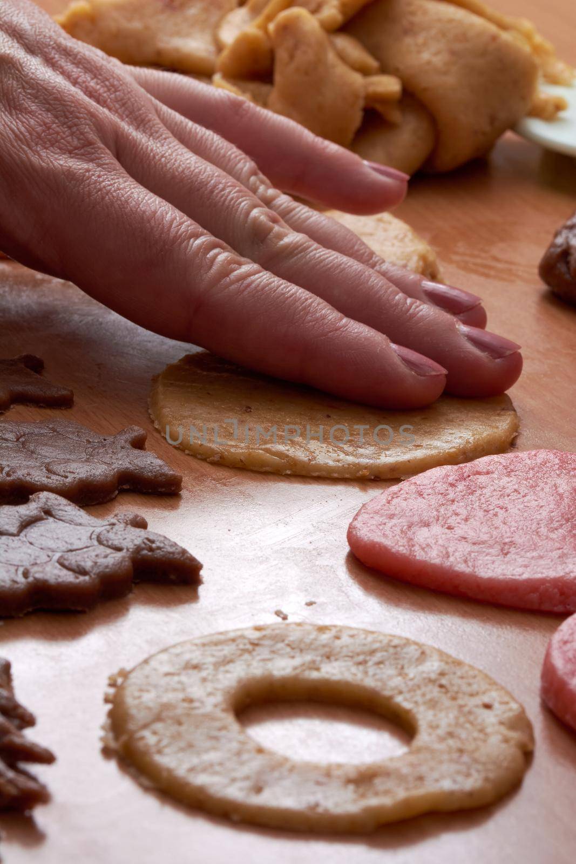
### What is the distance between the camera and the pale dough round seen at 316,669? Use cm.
Estimated at 29.8 cm.

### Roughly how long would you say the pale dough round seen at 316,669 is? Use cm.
Estimated 7.6 cm.

